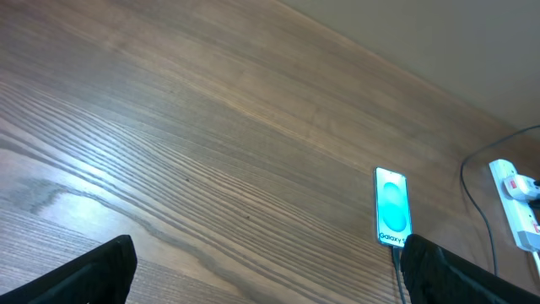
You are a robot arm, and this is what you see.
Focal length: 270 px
| end effector tip to the phone at (394,224) distance | 0.448 meters |
